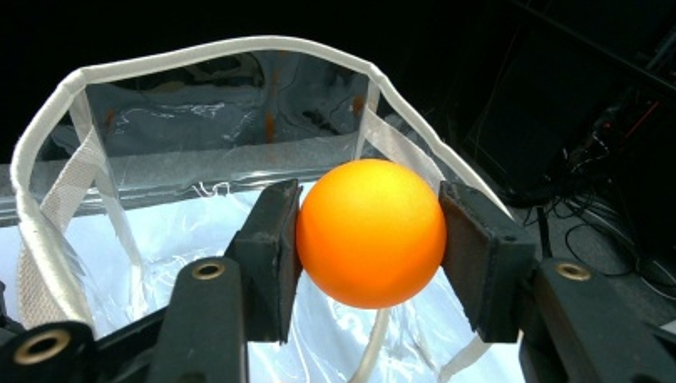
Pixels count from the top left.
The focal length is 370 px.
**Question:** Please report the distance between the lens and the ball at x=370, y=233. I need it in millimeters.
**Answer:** 84 mm

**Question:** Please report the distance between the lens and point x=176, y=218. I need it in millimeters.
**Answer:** 399 mm

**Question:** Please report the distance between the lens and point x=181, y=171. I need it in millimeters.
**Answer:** 340 mm

